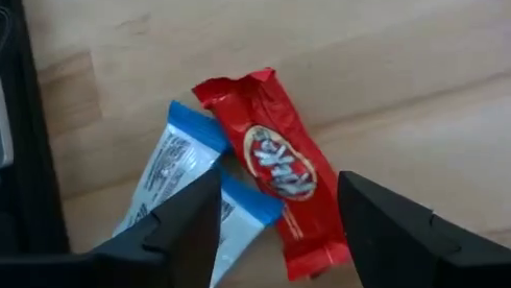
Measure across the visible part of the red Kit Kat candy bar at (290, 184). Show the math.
True size ≈ 8.0 cm
Edges: (237, 79), (332, 265)
Size in the image = √((332 - 237)² + (265 - 79)²) = 209 px
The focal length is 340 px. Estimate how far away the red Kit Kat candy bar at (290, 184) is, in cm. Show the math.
Depth = focal length · true size / size in the image = 340 · 8.0 / 209 = 13.0 cm
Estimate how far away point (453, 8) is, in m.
0.131
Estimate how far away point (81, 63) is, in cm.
16.9
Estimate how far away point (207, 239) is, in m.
0.084
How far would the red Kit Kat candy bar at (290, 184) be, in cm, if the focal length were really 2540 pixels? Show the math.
Depth = focal length · true size / size in the image = 2540 · 8.0 / 209 = 97.2 cm
